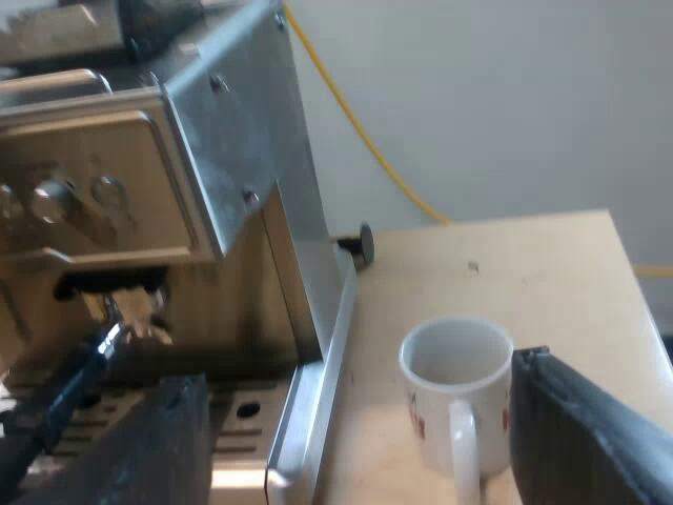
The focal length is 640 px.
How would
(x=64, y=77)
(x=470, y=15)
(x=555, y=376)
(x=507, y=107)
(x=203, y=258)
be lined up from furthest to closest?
(x=507, y=107), (x=470, y=15), (x=203, y=258), (x=64, y=77), (x=555, y=376)

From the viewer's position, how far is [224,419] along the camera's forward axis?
50.8 cm

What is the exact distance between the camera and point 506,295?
0.683 m

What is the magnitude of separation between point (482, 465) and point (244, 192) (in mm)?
261

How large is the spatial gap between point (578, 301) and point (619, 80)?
2.308ft

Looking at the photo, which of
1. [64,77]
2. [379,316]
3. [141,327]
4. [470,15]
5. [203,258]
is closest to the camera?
[64,77]

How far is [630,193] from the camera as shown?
130.2 cm

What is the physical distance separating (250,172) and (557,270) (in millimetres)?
410

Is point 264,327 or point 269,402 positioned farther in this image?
point 264,327

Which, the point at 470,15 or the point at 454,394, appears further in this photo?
the point at 470,15

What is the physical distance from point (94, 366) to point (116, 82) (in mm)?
188

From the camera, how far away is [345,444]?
0.539 meters

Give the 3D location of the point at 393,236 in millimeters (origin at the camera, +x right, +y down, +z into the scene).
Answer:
(62, -37, 834)

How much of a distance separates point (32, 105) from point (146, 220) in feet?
0.262

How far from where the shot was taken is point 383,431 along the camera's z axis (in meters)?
0.543

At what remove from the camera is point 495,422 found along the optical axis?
45.5cm

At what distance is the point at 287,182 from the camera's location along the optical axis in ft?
1.664

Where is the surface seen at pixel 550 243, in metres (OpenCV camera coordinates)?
(0.239, -0.025, 0.755)

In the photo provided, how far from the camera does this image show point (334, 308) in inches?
24.16

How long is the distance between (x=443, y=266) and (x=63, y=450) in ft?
1.435

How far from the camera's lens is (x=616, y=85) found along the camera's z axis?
3.905 ft

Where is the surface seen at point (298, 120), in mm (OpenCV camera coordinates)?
(-41, -123, 549)
